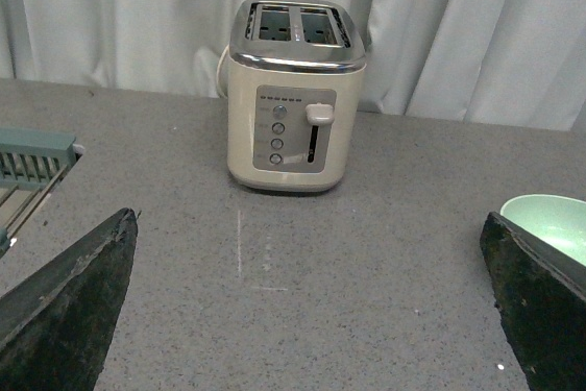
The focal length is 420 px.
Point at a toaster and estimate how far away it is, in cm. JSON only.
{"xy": [298, 62], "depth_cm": 41.7}
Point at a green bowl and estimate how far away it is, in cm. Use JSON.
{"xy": [566, 223], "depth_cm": 45.7}
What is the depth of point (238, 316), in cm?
37.8
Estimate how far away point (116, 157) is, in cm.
57.6
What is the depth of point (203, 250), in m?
0.441
